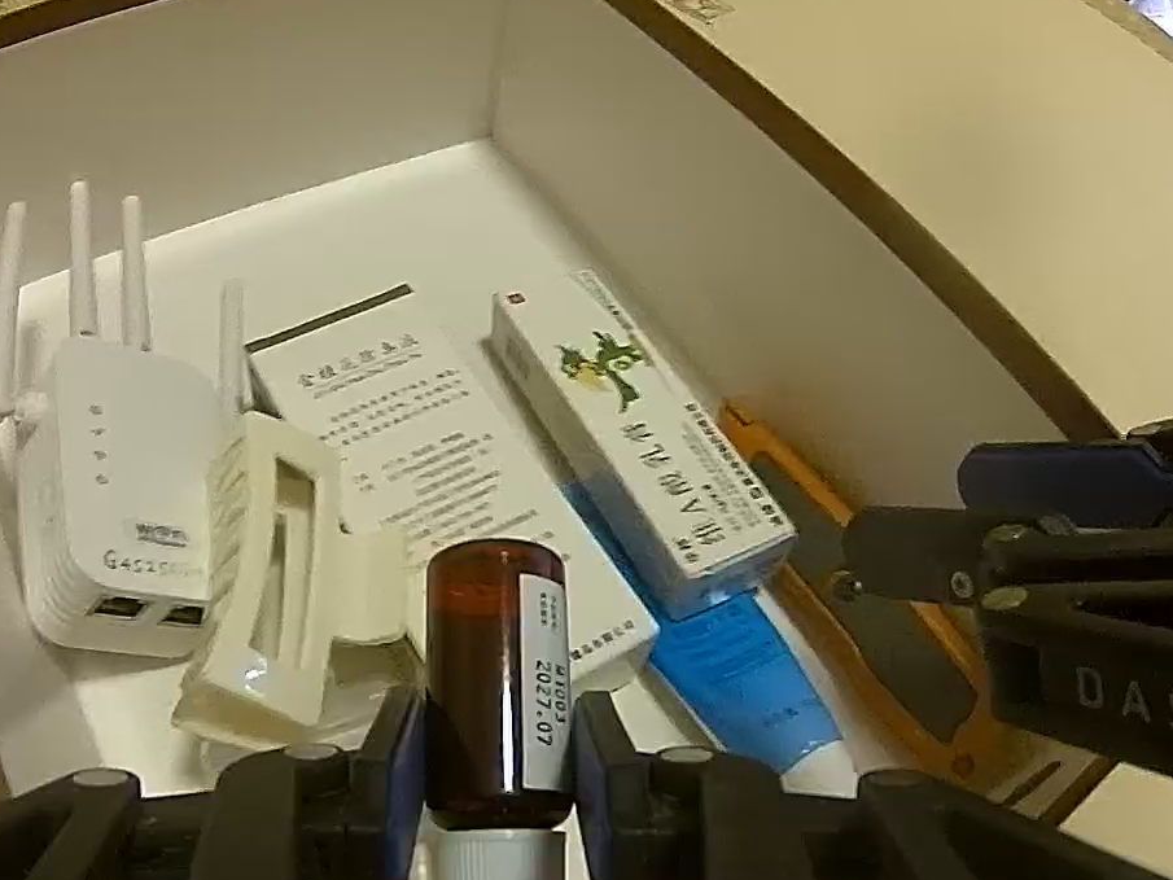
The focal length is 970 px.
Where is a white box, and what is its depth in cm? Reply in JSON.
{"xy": [692, 515], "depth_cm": 27.2}
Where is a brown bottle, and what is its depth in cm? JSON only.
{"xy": [498, 596], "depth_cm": 14.8}
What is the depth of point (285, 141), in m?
0.36
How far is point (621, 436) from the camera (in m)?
0.29
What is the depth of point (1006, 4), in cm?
61.1
